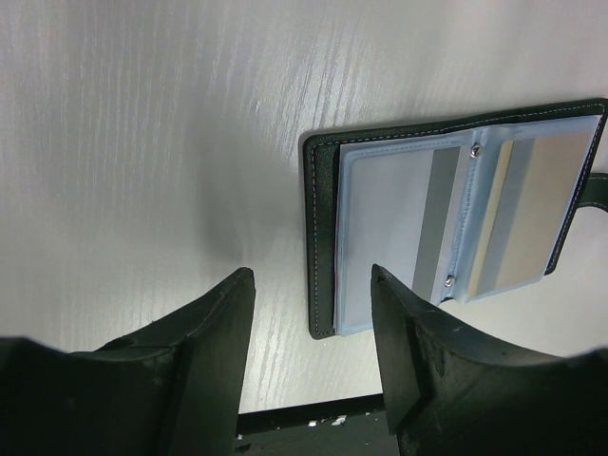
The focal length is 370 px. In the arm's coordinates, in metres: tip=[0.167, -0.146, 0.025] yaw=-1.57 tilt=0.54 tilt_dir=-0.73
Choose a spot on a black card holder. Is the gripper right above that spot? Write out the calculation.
Black card holder: pixel (321, 147)
Spot straight below the gripper: (298, 258)
Offset right in the picture: about 0.009 m
Offset up in the picture: about 0.049 m
Picture right, in the arm's axes = (cos(yaw), sin(yaw)) = (cos(-1.57), sin(-1.57)) = (0.001, -1.000)
Picture up, in the arm's axes = (-sin(yaw), cos(yaw)) = (1.000, 0.001)
Move = offset right * picture right + offset up * picture up = 0.009 * (0.001, -1.000) + 0.049 * (1.000, 0.001) = (0.049, -0.009) m
Goal = tip + move = (0.167, -0.146) + (0.049, -0.009) = (0.216, -0.155) m
Distance to move = sqrt(0.049^2 + (-0.009)^2) = 0.050 m
Lined up (within 0.02 m)? 0.050 >= 0.02, so no
